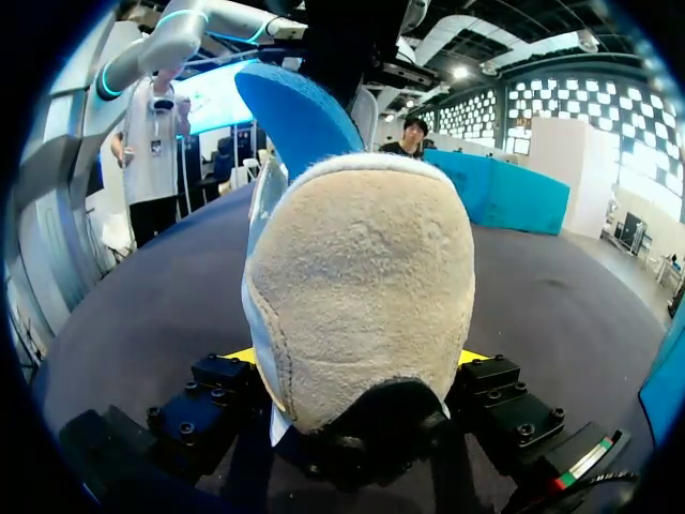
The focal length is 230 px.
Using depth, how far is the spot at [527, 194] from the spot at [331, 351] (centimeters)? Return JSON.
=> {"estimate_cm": 51}
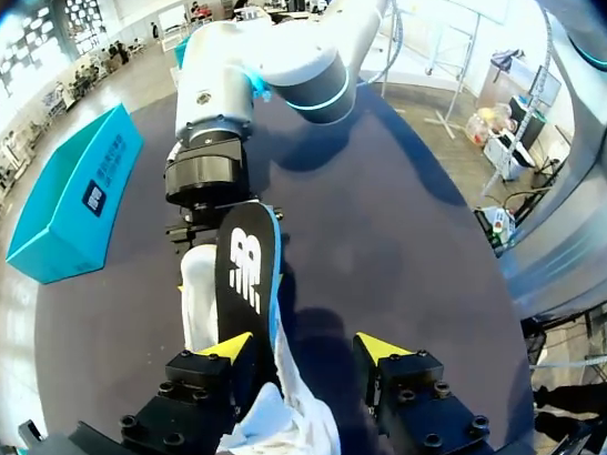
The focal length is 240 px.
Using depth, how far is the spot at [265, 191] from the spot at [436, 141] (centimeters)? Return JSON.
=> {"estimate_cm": 183}
